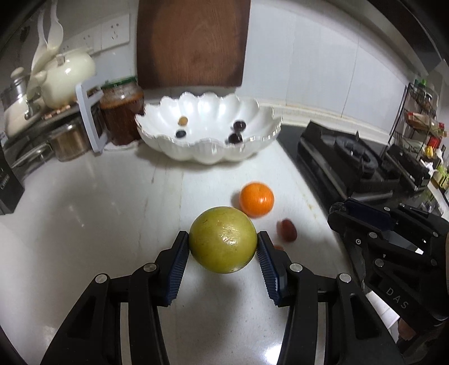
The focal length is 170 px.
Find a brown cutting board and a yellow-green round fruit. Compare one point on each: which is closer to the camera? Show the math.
Brown cutting board: pixel (197, 47), depth ≈ 30.3 cm
Yellow-green round fruit: pixel (222, 236), depth ≈ 9.8 cm
Compare the depths: 9.8 < 30.3
Answer: yellow-green round fruit
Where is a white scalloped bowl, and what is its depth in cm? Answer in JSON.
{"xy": [211, 116], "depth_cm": 41.7}
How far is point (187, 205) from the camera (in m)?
0.230
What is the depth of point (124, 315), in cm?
12.0
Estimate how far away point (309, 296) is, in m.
0.055
